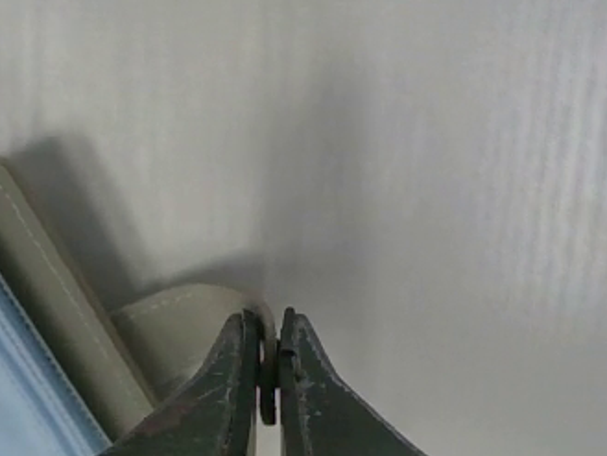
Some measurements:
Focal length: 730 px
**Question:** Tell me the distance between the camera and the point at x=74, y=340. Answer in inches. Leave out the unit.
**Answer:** 6.2

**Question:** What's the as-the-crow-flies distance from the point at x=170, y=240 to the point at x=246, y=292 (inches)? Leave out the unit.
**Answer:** 0.8

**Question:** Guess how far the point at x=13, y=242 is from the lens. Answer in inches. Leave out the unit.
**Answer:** 6.0

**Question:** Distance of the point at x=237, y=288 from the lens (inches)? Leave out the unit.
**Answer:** 6.5

